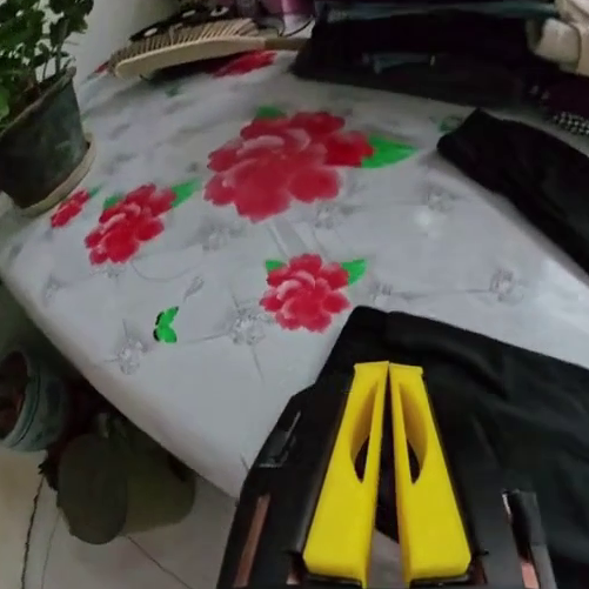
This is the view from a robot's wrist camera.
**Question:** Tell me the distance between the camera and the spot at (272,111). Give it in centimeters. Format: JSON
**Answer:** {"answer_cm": 48.0}

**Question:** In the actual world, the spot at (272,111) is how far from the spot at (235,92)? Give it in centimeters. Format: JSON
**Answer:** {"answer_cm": 12.3}

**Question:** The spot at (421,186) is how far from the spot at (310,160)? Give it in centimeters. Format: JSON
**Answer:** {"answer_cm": 13.6}

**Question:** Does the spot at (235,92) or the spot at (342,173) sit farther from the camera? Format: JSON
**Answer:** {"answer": "spot at (235,92)"}

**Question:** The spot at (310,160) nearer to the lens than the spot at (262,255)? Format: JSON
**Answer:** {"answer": false}

